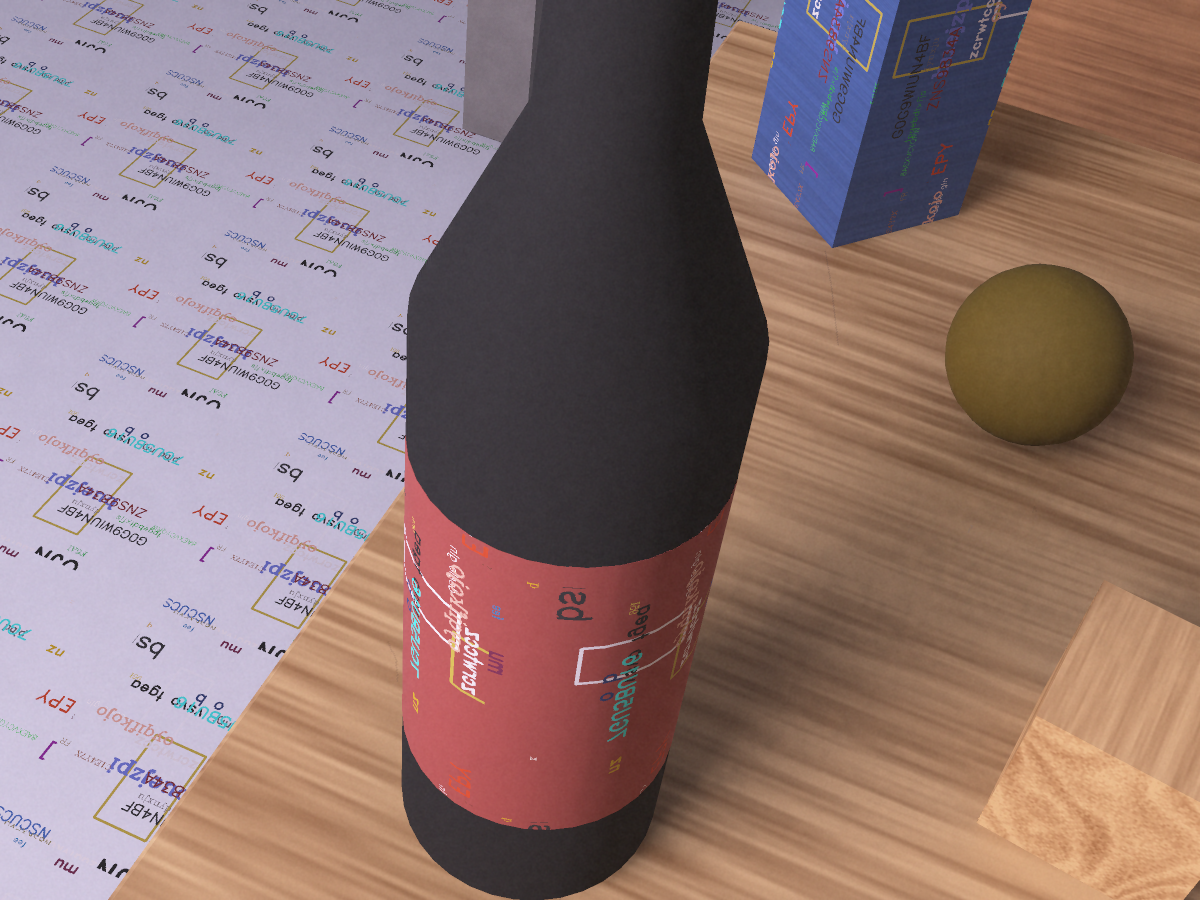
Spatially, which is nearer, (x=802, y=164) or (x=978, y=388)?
(x=978, y=388)

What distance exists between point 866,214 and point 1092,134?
15.9 cm

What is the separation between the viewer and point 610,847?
16.46 inches

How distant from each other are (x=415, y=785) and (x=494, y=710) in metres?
0.07

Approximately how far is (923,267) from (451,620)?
35.9 centimetres

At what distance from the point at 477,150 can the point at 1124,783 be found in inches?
55.28

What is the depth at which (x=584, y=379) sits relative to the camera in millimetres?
285

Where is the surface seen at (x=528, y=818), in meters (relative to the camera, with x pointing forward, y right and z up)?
(0.393, -0.019, -0.096)

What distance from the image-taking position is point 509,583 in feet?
1.07

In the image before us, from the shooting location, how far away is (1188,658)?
1.426ft

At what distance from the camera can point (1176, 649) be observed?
43.6 centimetres

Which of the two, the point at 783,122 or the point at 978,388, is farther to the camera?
the point at 783,122

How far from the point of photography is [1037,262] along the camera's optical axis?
650mm

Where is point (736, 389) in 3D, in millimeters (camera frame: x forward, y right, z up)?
(302, 27, 12)

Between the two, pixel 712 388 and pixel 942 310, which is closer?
pixel 712 388

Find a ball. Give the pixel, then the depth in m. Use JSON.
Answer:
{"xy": [1039, 354], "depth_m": 0.525}

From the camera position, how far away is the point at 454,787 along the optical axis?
39.5 centimetres

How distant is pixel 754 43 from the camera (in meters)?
0.75
